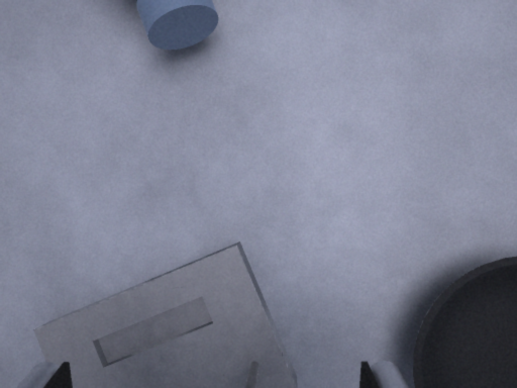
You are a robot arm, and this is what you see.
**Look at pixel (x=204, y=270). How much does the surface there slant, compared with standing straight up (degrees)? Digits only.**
90

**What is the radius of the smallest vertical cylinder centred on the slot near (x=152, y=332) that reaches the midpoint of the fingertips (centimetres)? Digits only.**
4.8

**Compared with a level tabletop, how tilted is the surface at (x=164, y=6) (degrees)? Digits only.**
9

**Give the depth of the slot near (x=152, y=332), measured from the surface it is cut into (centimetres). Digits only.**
0.4

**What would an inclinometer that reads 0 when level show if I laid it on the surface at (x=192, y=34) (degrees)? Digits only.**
90

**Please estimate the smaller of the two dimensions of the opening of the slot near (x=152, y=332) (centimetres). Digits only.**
1.3

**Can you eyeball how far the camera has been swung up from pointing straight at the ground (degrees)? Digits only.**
5

